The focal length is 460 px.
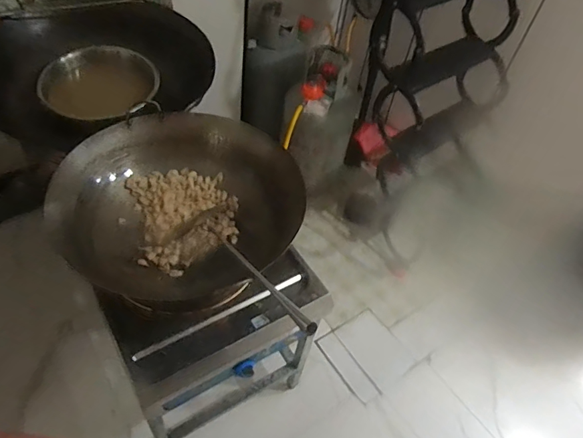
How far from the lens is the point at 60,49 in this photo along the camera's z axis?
6.535ft

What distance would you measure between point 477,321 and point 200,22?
1.747 m

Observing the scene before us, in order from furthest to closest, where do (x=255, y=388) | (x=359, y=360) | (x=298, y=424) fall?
(x=359, y=360) > (x=298, y=424) > (x=255, y=388)

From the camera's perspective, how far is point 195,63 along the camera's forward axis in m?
2.143

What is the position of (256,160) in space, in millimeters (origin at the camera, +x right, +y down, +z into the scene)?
(-97, -160, 1259)

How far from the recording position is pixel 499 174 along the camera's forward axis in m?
2.160

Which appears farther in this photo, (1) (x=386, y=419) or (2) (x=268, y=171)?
(1) (x=386, y=419)

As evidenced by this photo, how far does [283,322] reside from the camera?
1.129 meters

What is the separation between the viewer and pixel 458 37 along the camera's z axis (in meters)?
1.972

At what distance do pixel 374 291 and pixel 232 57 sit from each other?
1.263 meters

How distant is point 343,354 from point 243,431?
0.504 m

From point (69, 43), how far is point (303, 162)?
45.99 inches

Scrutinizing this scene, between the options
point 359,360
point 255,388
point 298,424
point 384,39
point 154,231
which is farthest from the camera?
point 384,39

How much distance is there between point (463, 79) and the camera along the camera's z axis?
2086 mm

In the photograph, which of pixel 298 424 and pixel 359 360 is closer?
pixel 298 424

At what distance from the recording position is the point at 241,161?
1.304 metres

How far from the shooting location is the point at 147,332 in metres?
1.057

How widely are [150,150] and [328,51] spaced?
1042mm

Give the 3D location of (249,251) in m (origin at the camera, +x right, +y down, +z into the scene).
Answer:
(-0.110, 0.084, 1.199)

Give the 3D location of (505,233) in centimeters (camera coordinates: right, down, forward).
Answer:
(95.8, 6.6, 212.0)

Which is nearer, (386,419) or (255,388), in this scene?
(255,388)

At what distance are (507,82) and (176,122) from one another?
4.935ft

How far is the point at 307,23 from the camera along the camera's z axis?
2330 mm
